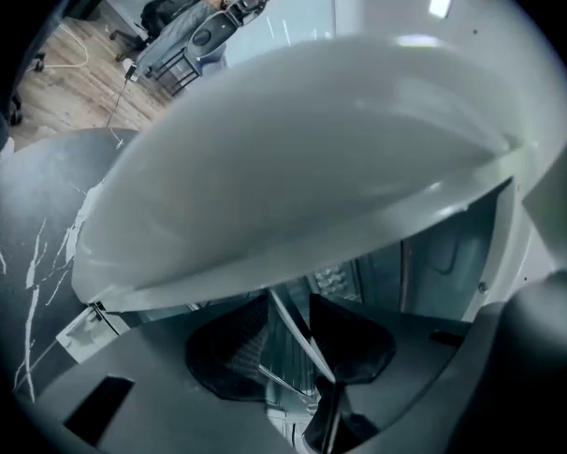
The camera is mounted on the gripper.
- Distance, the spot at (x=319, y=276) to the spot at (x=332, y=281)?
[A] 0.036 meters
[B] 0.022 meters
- A
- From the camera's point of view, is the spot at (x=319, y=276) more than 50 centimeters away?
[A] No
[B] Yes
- A
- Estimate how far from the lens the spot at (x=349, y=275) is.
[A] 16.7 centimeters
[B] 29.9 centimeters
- B
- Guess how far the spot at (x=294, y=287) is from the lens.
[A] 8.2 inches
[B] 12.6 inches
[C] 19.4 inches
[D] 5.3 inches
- B
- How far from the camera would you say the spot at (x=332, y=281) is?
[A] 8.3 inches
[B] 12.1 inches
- B
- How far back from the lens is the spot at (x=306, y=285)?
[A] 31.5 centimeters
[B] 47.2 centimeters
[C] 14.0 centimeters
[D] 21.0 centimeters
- A
